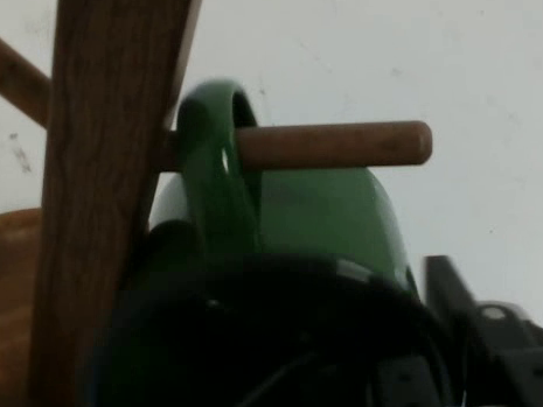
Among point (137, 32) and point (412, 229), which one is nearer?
point (137, 32)

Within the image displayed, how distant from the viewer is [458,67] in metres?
0.48

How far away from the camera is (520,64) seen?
0.51m

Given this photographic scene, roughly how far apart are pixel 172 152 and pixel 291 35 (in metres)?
0.29

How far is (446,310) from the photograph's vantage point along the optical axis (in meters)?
0.16

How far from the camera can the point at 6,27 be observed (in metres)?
0.36

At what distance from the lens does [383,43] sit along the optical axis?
0.47 metres

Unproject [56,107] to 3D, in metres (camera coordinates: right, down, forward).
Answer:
(-0.046, -0.021, 0.155)

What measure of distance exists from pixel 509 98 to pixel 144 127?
376 mm

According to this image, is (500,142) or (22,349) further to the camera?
(500,142)

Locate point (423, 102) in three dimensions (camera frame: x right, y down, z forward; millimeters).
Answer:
(95, -64, 441)

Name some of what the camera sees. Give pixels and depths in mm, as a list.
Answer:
- short wooden peg (335,145): 154 mm

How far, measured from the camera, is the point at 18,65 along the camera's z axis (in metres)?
0.16

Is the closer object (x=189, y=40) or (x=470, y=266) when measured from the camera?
(x=189, y=40)

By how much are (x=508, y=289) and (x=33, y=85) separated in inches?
10.88

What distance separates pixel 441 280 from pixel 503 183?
0.27m

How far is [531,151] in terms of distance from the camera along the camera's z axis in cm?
44.6

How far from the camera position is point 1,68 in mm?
158
